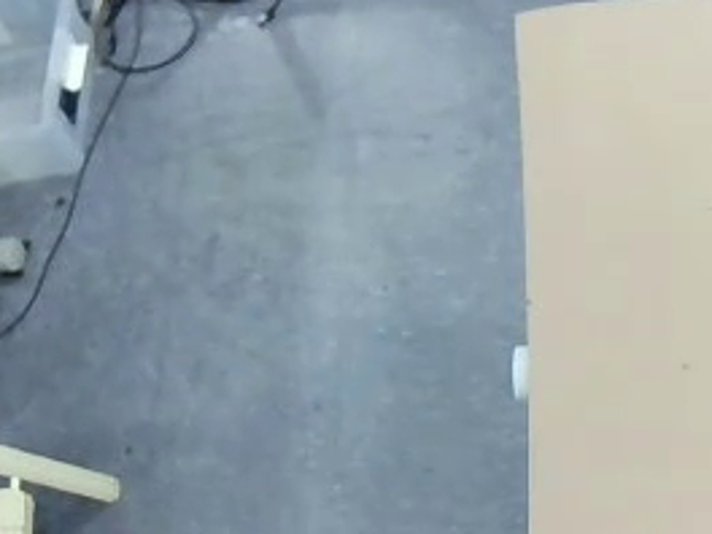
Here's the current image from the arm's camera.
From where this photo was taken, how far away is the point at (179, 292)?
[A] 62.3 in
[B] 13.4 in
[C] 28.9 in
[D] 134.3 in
[A]

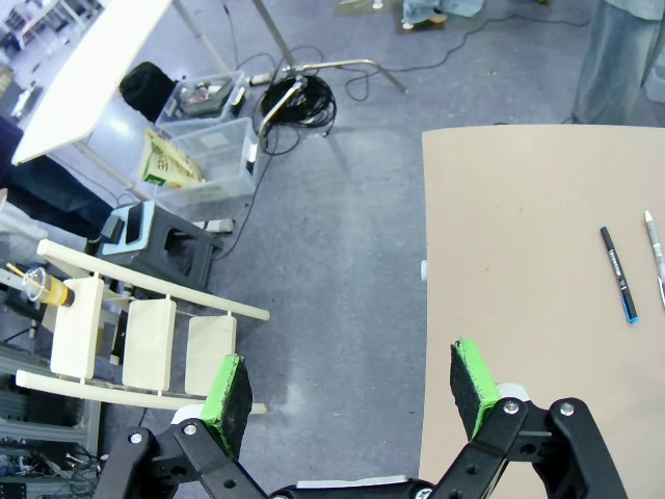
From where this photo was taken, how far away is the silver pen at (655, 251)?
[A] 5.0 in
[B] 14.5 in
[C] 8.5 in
[B]

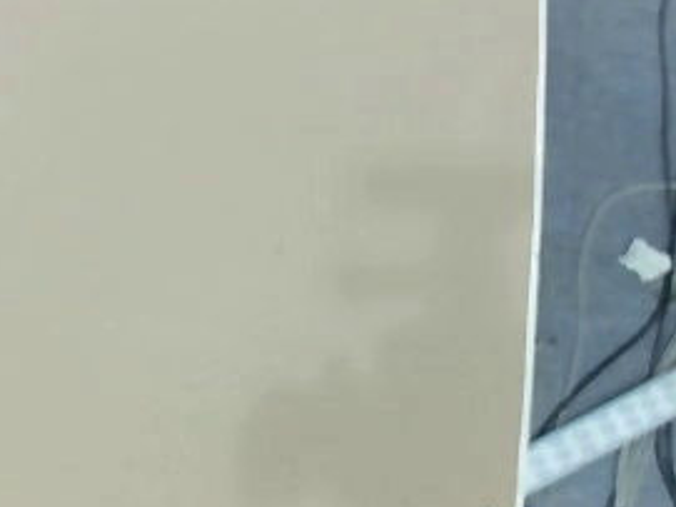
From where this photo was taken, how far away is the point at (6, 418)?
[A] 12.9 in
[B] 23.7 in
[A]

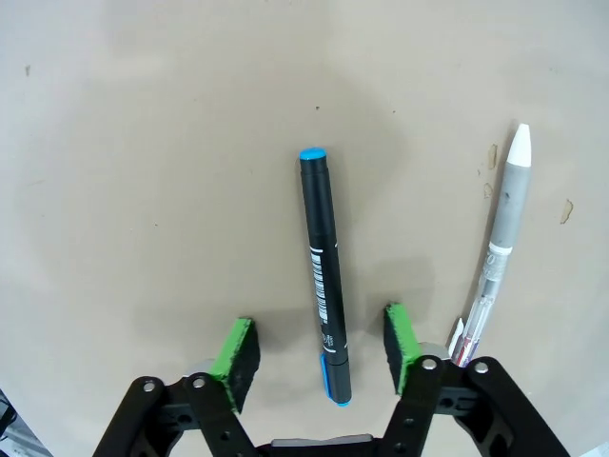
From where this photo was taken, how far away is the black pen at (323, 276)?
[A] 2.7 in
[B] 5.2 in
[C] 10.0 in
[B]

